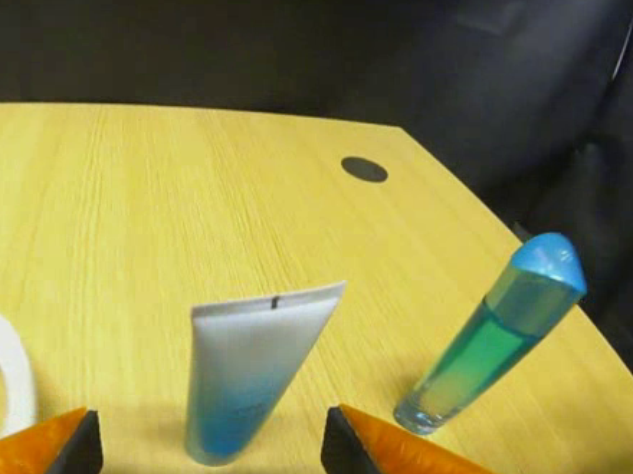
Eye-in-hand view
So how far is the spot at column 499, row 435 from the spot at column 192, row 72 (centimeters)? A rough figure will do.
~49 cm
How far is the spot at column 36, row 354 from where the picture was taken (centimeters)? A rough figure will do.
~20 cm
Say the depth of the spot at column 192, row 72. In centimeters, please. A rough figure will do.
~47 cm
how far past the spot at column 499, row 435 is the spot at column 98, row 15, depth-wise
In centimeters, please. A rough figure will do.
~13 cm
